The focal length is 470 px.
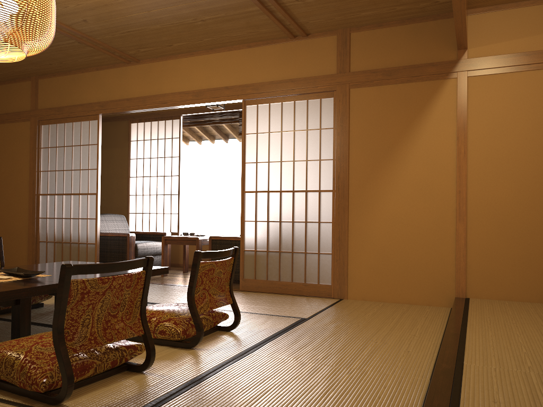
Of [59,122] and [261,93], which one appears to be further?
[59,122]

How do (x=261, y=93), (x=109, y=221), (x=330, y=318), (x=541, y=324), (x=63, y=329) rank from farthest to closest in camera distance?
1. (x=109, y=221)
2. (x=261, y=93)
3. (x=330, y=318)
4. (x=541, y=324)
5. (x=63, y=329)

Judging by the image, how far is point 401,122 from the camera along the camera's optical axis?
4.14 m

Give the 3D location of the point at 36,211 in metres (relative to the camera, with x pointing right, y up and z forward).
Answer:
(-2.96, 0.02, 5.93)

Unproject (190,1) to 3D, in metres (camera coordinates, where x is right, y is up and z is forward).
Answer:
(-0.66, 1.73, 3.84)

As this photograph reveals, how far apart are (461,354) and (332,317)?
1.35m

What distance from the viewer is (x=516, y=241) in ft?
12.3

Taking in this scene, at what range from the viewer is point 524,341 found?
249 centimetres

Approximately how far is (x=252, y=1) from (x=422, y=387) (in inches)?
125

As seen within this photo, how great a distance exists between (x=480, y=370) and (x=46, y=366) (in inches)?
70.8

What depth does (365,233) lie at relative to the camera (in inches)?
167

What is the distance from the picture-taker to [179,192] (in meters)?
7.07

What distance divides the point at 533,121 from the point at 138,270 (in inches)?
128

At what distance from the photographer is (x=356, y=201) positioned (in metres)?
4.29

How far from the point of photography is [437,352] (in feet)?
8.51

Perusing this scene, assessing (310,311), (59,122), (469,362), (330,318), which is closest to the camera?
(469,362)

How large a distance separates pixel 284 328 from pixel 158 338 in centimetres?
86

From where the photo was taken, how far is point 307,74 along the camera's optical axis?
4501 millimetres

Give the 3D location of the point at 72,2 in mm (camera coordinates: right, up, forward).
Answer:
(-1648, 1743, 3890)

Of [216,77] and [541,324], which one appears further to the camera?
[216,77]

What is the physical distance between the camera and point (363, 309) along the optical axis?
384cm

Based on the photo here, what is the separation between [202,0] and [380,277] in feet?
9.16

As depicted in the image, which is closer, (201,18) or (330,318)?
(330,318)
